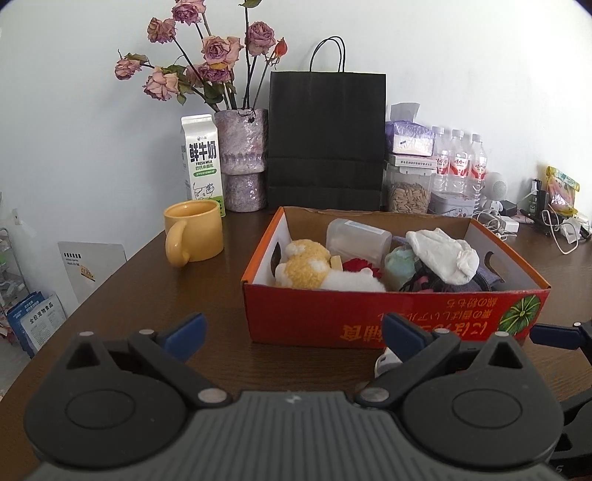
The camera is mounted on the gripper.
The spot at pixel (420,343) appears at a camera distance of 10cm.
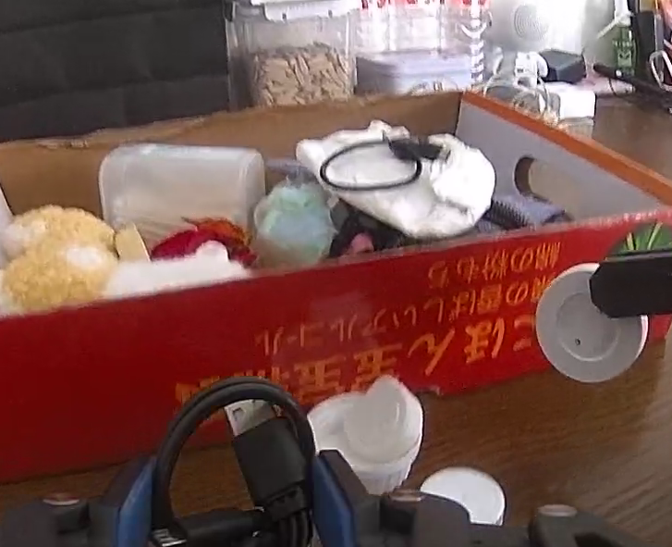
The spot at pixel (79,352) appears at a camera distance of 21cm.
